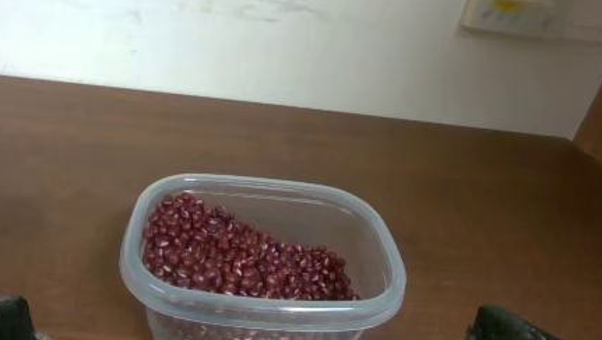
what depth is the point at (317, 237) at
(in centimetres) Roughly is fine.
34 cm
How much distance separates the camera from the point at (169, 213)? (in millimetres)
278 mm
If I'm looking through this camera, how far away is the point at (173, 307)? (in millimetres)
221 mm
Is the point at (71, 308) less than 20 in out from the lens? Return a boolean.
true
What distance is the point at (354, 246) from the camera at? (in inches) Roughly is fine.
13 in
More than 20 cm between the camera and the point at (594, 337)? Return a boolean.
true
